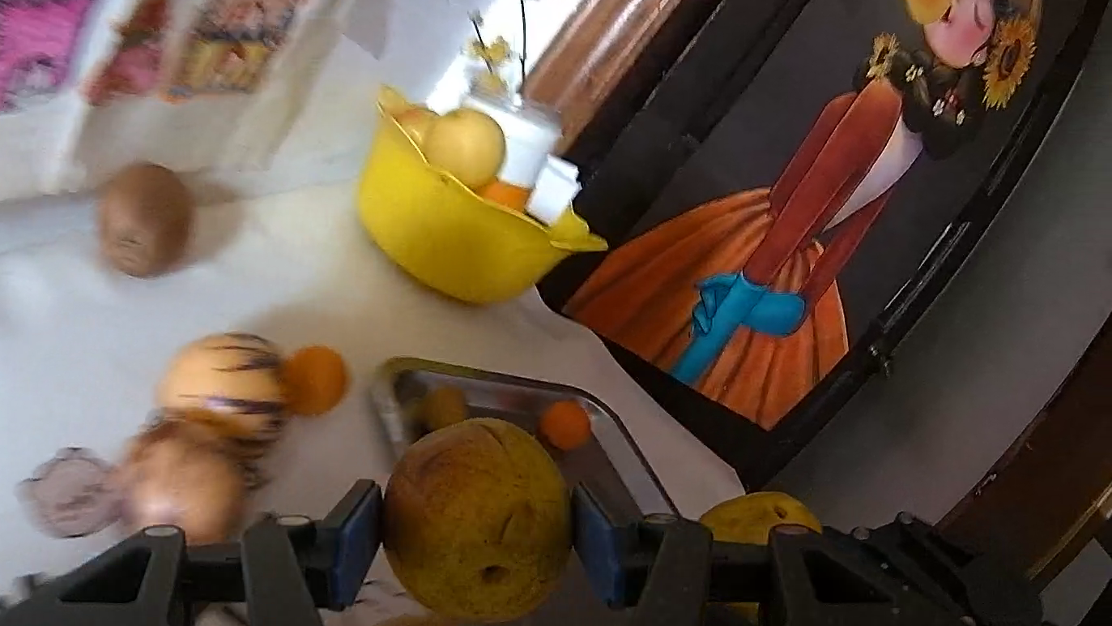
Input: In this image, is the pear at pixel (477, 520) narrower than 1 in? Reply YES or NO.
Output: NO.
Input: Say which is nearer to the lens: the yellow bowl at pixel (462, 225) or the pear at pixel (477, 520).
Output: The pear.
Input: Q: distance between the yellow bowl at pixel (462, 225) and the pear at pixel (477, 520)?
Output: 29.6 cm.
